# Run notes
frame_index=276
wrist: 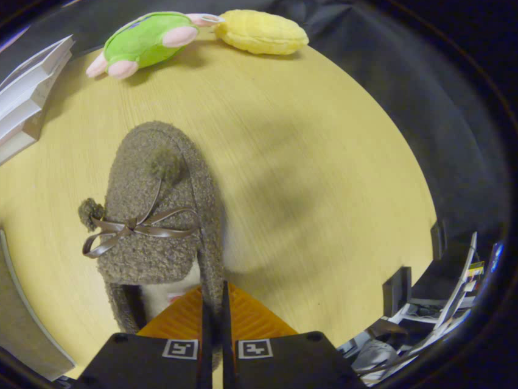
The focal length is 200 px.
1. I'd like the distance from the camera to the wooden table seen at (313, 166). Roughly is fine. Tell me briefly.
Somewhere near 23 cm.
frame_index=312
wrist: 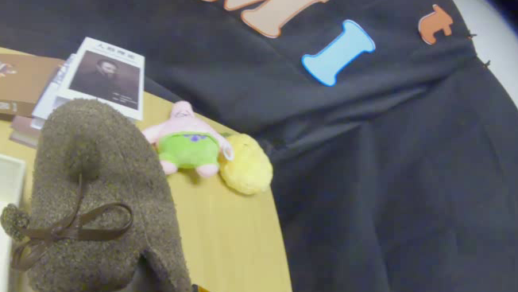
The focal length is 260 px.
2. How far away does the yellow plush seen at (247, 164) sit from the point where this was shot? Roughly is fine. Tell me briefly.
It's 69 cm away.
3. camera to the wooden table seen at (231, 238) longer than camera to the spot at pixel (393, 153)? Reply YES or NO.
NO
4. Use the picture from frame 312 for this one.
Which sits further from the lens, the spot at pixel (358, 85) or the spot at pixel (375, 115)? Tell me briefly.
The spot at pixel (375, 115) lies farther out.
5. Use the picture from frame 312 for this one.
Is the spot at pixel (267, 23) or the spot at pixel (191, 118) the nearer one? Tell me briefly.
That would be the spot at pixel (191, 118).
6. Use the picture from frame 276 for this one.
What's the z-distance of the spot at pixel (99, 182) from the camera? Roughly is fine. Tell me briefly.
16 cm or so.
